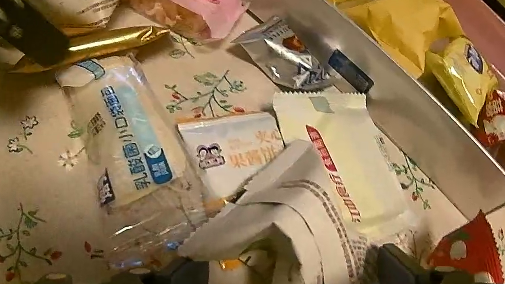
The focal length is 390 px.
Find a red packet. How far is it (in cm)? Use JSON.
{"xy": [468, 251], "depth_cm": 16.7}
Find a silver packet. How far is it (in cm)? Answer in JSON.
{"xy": [290, 55], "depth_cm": 22.0}
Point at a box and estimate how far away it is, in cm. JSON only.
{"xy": [400, 102], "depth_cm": 22.2}
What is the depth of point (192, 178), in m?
0.162
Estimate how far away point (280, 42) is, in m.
0.221
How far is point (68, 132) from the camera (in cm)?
17.1
